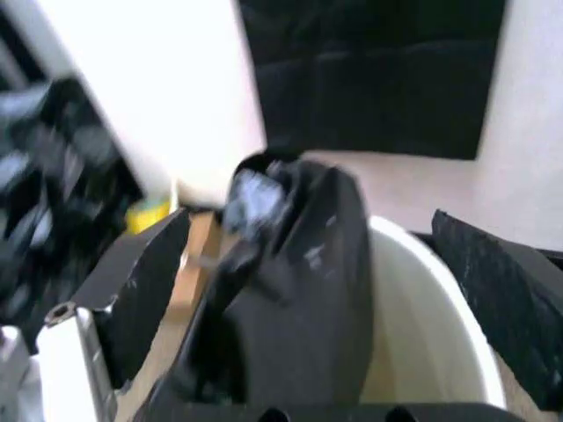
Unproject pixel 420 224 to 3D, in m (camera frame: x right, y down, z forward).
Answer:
(0.258, 0.016, 0.517)

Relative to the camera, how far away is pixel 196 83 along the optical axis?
54.1 centimetres

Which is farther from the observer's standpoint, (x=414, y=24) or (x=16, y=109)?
(x=16, y=109)

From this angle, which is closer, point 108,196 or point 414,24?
point 414,24

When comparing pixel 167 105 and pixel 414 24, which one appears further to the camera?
pixel 167 105

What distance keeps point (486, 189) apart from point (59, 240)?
2.614 feet

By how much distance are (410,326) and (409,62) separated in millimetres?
235

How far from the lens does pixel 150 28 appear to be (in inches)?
20.12

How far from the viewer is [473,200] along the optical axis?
452 millimetres

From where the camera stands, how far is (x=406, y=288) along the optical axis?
29.5 cm

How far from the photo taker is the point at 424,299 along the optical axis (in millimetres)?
280

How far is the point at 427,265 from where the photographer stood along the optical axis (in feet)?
0.869

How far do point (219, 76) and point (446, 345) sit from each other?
1.488 feet

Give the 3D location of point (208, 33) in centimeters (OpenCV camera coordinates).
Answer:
(-11.6, -22.3, 47.3)

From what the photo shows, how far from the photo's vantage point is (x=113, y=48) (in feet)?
1.869

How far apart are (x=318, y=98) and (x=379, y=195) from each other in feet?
0.605

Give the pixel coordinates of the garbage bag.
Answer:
[294,291]

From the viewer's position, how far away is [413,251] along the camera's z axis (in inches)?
10.79
